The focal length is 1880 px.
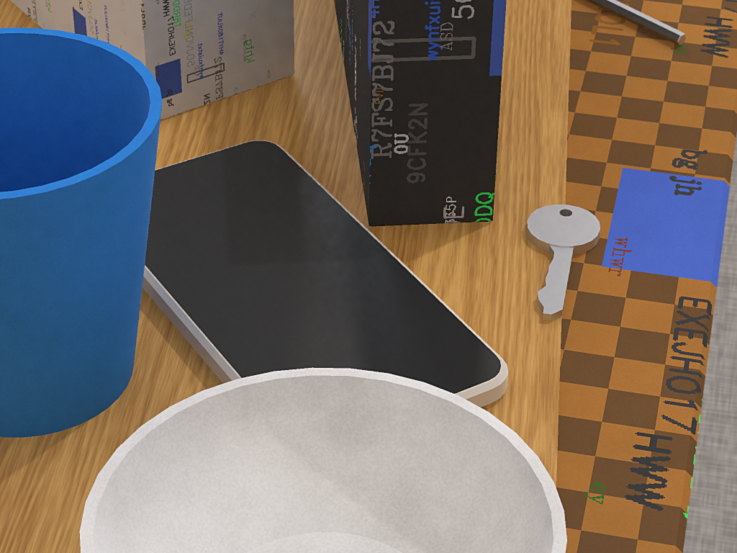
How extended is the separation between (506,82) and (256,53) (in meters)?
0.09

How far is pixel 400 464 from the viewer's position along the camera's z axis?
46.9cm

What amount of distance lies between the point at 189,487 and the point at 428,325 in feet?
0.33

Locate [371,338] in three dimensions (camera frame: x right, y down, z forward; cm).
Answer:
(0.1, 1.7, 52.4)

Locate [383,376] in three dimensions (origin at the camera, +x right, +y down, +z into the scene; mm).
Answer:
(4, 25, 467)

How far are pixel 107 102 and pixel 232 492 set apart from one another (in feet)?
0.37

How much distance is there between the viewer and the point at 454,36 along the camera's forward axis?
0.54 metres

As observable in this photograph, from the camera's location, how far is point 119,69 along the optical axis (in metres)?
0.50

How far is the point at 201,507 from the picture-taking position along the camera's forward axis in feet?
1.51

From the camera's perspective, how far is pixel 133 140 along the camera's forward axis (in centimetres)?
46.2

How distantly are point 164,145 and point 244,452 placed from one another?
17.7 centimetres

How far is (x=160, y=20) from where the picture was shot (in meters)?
0.61

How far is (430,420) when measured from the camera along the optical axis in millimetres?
465

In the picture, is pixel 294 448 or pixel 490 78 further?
pixel 490 78

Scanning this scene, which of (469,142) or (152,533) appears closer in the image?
(152,533)

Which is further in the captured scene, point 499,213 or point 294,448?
point 499,213

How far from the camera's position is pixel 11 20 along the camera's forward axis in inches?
26.97
